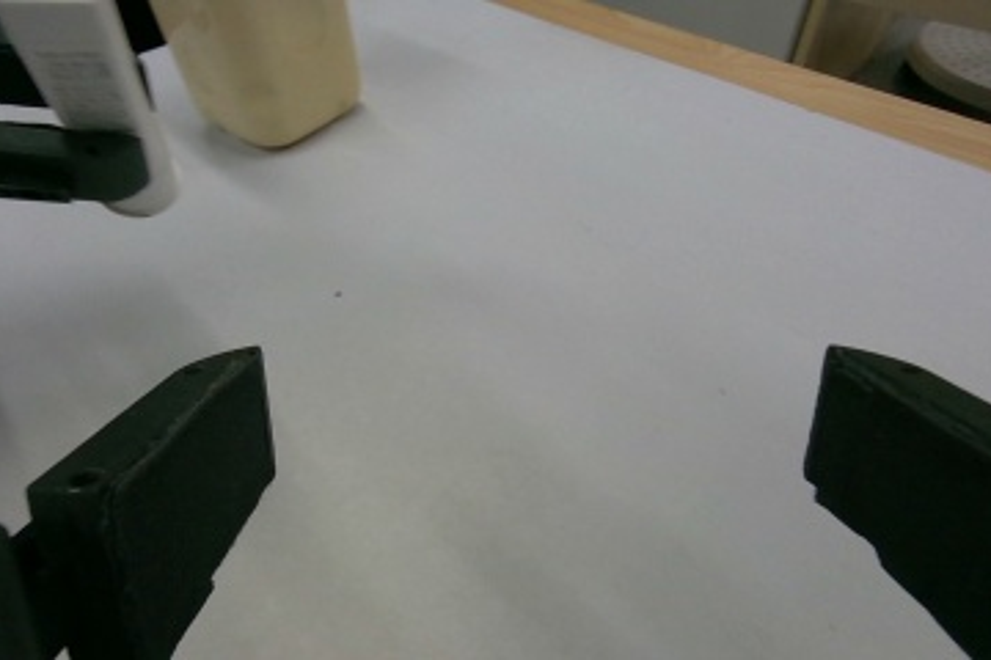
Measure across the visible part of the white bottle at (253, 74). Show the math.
Physical size: about 9.4 cm
Edge pixels: (183, 74), (356, 74)
Apparent size = 356 - 183 = 173 px
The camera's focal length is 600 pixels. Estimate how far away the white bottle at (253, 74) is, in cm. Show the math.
Depth = focal length * physical size / apparent size = 600 * 9.4 / 173 = 32.6 cm
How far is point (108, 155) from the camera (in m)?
0.163
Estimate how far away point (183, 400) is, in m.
0.075
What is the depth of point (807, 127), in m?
0.334
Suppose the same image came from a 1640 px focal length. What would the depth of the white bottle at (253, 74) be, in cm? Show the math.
Depth = focal length * physical size / apparent size = 1640 * 9.4 / 173 = 89.1 cm
